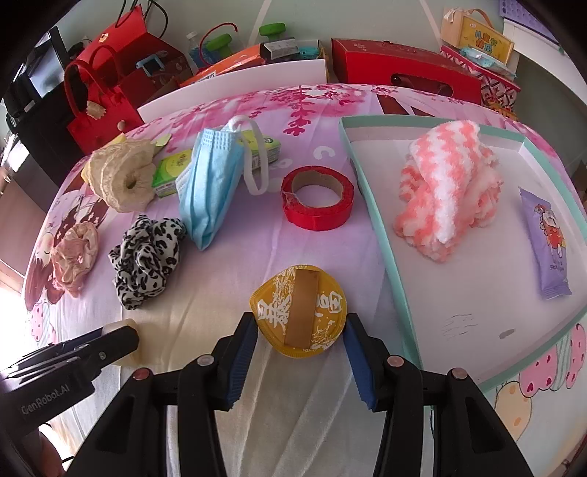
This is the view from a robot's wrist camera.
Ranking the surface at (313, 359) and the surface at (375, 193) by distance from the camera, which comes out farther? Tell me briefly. I'd go with the surface at (375, 193).
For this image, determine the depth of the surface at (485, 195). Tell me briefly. Close to 11.5 centimetres.
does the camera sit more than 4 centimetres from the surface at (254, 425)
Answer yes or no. yes
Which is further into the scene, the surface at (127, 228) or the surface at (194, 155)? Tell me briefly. I think the surface at (127, 228).
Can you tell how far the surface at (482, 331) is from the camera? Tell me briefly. 10.6 centimetres from the camera.
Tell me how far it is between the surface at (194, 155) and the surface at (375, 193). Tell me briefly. I get 13.6 centimetres.
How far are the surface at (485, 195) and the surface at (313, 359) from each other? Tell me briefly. 16.2 centimetres
